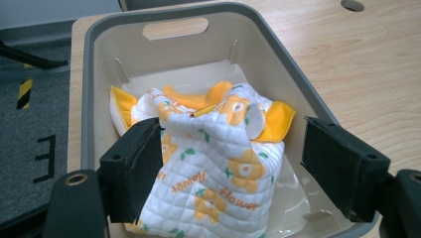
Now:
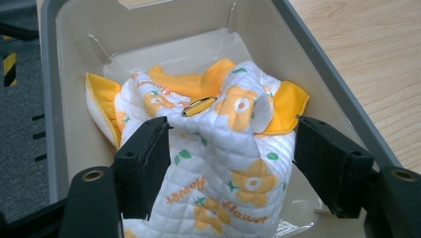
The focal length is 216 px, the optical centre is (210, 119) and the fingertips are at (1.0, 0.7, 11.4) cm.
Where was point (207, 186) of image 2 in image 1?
[207, 178]
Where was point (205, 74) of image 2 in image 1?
[209, 91]
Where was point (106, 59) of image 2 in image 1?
[126, 79]
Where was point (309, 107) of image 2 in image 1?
[295, 122]
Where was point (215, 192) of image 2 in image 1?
[214, 181]
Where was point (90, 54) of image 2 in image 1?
[114, 73]
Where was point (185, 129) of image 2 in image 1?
[192, 127]
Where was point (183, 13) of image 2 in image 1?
[193, 45]
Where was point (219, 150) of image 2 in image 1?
[219, 142]
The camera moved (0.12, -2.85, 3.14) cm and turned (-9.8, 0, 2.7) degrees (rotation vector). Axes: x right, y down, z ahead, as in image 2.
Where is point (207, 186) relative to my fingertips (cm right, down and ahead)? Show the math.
Same point in image 1: (207, 178)
Lens distortion: small
With the camera's turn undone = (207, 178) rotated by (9.8, 0, -2.7) degrees = (209, 140)
Parallax in y = 140 − 186 = -46 px
Pixels from centre = 140 − 119 = 21 px
Depth = (focal length × move down − pixels from centre × move ahead) ÷ parallax = (216 × (-2.85) − 21 × 3.14) ÷ (-46) = (-615.6 − 65.94) ÷ (-46) = -681.54 ÷ (-46) = 14.8 cm
Right of the camera = (x − centre x) × depth ÷ focal length = (207 − 210) × 14.8 ÷ 216 = -0.2 cm
Down from the camera = (y − centre y) × depth ÷ focal length = (186 − 119) × 14.8 ÷ 216 = 4.6 cm
Offset = (right, down, depth) − fingertips = (-0.2, 4.6, 14.8) − (1.0, 0.7, 11.4) = (-1.2, 3.9, 3.4) cm
Would the fingertips close on that exact spot? no
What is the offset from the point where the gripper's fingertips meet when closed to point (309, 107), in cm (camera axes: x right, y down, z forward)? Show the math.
Same point in image 1: (295, 122)
Lens distortion: small
With the camera's turn undone = (295, 122) rotated by (9.8, 0, -2.7) degrees = (295, 81)
Parallax in y = 81 − 107 = -26 px
Pixels from centre = 81 − 119 = -38 px
Depth = (focal length × move down − pixels from centre × move ahead) ÷ parallax = (216 × (-2.85) − (-38) × 3.14) ÷ (-26) = (-615.6 − (-119.32)) ÷ (-26) = -496.28 ÷ (-26) = 19.1 cm
Right of the camera = (x − centre x) × depth ÷ focal length = (309 − 210) × 19.1 ÷ 216 = 8.8 cm
Down from the camera = (y − centre y) × depth ÷ focal length = (107 − 119) × 19.1 ÷ 216 = -1.1 cm
Offset = (right, down, depth) − fingertips = (8.8, -1.1, 19.1) − (1.0, 0.7, 11.4) = (7.8, -1.8, 7.7) cm
Would the fingertips close on that exact spot? no
